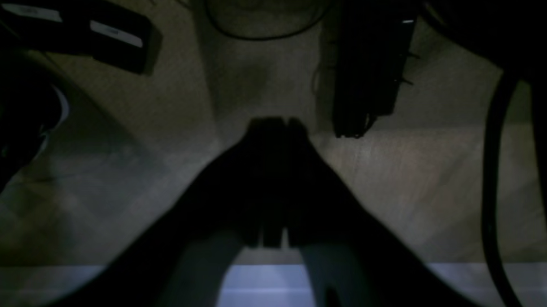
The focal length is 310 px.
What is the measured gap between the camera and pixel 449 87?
0.677 metres

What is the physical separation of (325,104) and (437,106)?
25.6 centimetres

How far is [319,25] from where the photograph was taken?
1.938 ft

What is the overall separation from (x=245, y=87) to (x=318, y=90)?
161 millimetres

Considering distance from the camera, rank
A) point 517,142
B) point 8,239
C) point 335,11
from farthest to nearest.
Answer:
point 8,239 > point 517,142 > point 335,11

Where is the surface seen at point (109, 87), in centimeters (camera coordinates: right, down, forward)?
(-36.8, -14.8, 68.5)

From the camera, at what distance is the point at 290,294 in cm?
107.3

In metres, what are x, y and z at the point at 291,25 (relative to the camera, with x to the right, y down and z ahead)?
(0.035, -0.245, 0.591)

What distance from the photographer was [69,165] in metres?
0.847

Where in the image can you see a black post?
(370,64)

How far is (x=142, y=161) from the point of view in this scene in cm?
83.4

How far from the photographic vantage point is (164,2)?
568 mm

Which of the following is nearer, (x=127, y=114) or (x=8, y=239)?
(x=127, y=114)

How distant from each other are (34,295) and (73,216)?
355 millimetres

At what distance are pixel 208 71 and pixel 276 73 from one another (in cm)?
14.5

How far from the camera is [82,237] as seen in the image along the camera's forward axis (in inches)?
42.68

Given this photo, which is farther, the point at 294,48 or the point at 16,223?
the point at 16,223

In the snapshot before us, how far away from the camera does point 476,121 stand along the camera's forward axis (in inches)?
28.89
